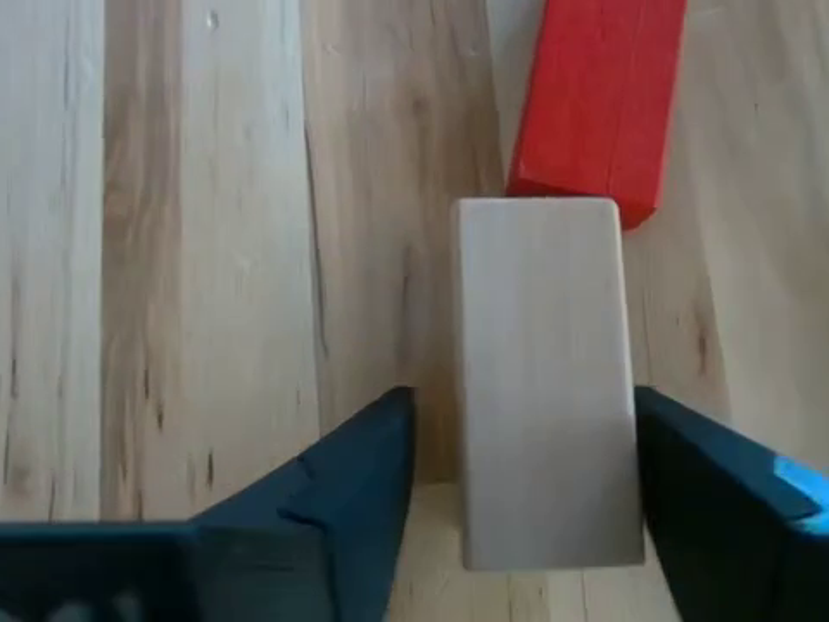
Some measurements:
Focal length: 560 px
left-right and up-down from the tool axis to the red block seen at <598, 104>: right: 1.6 cm / up: 5.5 cm
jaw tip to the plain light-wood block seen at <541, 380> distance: 1.8 cm
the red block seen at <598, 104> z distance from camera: 11.9 cm
